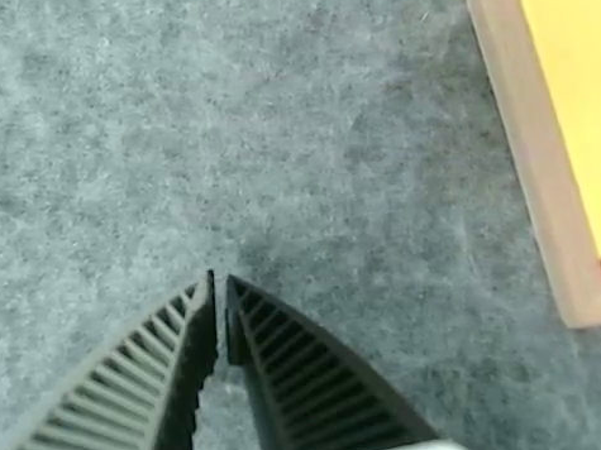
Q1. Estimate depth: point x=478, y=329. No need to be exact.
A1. Close to 151 mm.

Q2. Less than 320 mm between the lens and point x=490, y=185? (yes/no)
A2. Yes.

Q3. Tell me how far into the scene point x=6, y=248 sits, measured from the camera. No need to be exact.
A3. The camera is 156 mm from point x=6, y=248.

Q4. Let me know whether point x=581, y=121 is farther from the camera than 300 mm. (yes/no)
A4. No.

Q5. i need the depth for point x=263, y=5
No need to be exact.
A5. Looks like 169 mm.

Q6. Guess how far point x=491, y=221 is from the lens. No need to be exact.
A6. 157 mm or so.

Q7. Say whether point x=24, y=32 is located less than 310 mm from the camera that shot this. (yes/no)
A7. Yes.

